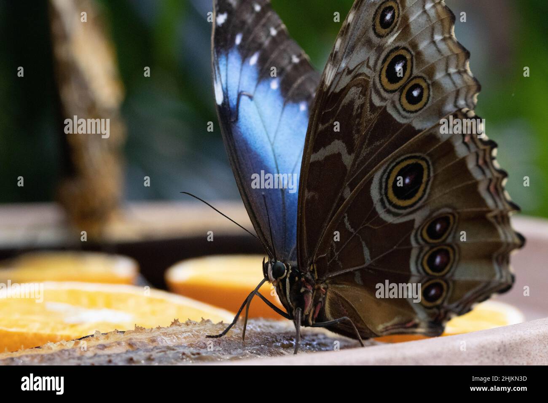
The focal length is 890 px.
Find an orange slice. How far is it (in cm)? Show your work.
Pixel: (472, 321)
Opposite edges: (377, 339), (519, 311)
Size in the image = sqrt((519 - 377)^2 + (339 - 311)^2) = 145 px
Real size: about 5.5 cm
Distance from the camera = focal length * real size / size in the image = 890 * 5.5 / 145 = 33.8 cm
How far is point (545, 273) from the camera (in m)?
0.399
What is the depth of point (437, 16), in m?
0.273
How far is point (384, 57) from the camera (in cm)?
27.2
